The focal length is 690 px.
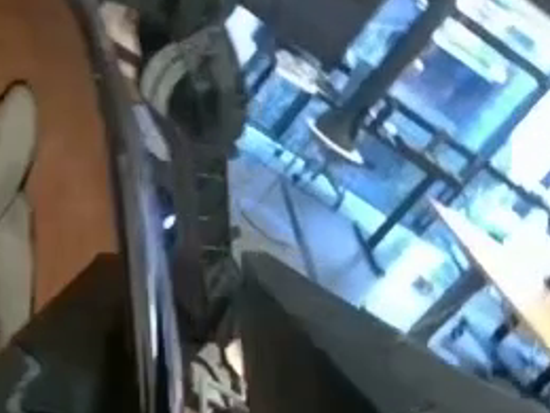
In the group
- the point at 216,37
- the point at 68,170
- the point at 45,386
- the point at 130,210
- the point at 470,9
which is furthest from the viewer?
the point at 470,9

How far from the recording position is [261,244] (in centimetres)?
373.0

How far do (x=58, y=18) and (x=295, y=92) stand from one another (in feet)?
14.023

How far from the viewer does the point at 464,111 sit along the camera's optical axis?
4665mm

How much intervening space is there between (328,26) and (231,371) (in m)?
3.843

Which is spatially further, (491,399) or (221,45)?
(221,45)

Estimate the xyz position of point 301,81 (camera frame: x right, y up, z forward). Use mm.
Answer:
(149, 768, 4316)

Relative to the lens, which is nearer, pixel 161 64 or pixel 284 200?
pixel 161 64

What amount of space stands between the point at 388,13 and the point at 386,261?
1.558 metres

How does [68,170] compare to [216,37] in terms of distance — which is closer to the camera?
[68,170]

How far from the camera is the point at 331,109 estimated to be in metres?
3.955

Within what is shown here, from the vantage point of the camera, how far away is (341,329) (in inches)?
3.19

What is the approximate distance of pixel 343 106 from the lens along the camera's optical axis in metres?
3.894

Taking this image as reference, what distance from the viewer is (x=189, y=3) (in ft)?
1.317

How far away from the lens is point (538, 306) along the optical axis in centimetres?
351.8

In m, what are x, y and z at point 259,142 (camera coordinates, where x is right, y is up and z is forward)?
(-0.112, 0.406, 4.453)

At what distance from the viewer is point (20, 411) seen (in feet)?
0.192

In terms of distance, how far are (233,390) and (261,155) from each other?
3.845 m

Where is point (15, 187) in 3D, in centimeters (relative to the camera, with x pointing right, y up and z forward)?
(-5.5, 0.4, 14.0)

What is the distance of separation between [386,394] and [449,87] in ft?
15.506

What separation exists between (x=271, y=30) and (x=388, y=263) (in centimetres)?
166.5

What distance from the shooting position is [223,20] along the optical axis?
0.432 metres

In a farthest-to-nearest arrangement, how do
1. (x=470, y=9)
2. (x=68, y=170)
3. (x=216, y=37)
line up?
(x=470, y=9) → (x=216, y=37) → (x=68, y=170)
